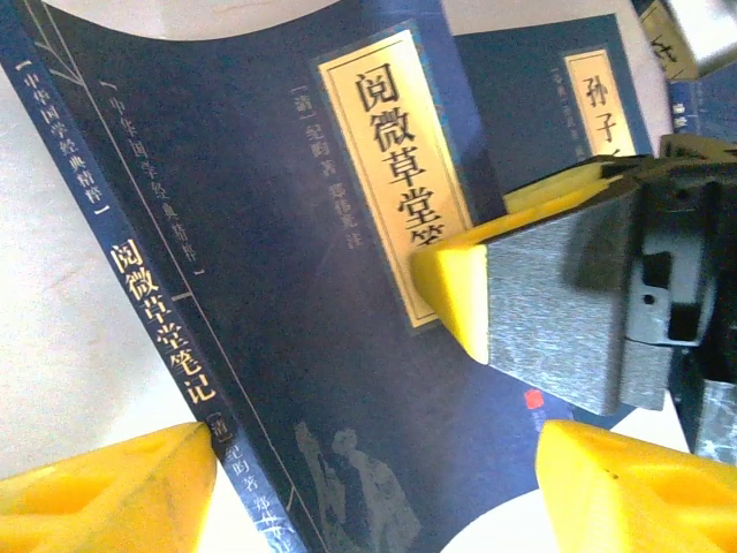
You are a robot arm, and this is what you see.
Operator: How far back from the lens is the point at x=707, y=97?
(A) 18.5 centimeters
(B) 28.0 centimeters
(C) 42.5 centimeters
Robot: (B) 28.0 centimeters
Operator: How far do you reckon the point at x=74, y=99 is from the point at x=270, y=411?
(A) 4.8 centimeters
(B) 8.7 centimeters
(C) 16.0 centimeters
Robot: (B) 8.7 centimeters
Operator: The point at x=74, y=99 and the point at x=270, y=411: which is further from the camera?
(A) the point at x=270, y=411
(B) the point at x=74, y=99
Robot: (A) the point at x=270, y=411
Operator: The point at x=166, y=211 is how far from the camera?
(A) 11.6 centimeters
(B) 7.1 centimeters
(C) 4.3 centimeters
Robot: (A) 11.6 centimeters
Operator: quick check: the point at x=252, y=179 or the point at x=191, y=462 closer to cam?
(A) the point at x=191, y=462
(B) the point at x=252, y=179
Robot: (A) the point at x=191, y=462
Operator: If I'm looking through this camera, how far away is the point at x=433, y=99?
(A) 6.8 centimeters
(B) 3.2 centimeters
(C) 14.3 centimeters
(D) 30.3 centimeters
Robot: (C) 14.3 centimeters
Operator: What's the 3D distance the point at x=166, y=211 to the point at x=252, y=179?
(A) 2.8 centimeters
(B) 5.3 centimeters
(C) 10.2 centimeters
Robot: (A) 2.8 centimeters
